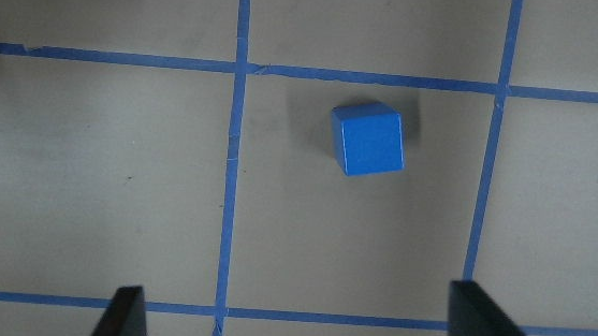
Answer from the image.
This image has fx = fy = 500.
Query: Is the gripper more to the left than the blue block is? Format: JSON
Result: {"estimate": true}
Query: How far does the TCP still need to travel forward to reach the level of the blue block? (in centimetres) Format: JSON
Result: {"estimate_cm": 24.7}
